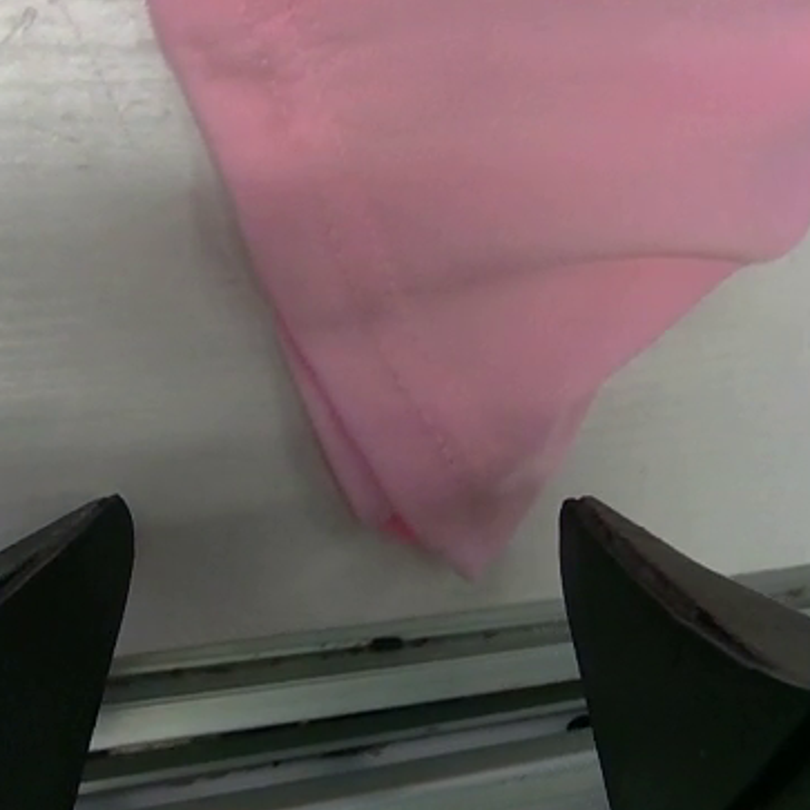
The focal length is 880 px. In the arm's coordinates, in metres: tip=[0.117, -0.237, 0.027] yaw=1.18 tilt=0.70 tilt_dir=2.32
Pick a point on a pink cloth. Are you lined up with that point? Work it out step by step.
Pink cloth: pixel (509, 105)
Going straight down, the gripper lands at: (325, 488)
Gap right in the picture ≈ 0.033 m
Gap up in the picture ≈ 0.068 m
Picture right, in the arm's axes = (cos(yaw), sin(yaw)) = (cos(1.18), sin(1.18)) = (0.381, 0.925)
Picture up, in the arm's axes = (-sin(yaw), cos(yaw)) = (-0.925, 0.381)
Move = gap right · picture right + gap up · picture up = 0.033 · (0.381, 0.925) + 0.068 · (-0.925, 0.381) = (-0.050, 0.056) m
New position = tip + move = (0.117, -0.237) + (-0.050, 0.056) = (0.067, -0.181) m
Length of the move = √((-0.050)² + 0.056²) = 0.075 m
Lined up (within 0.02 m)? 0.075 ≥ 0.02, so no
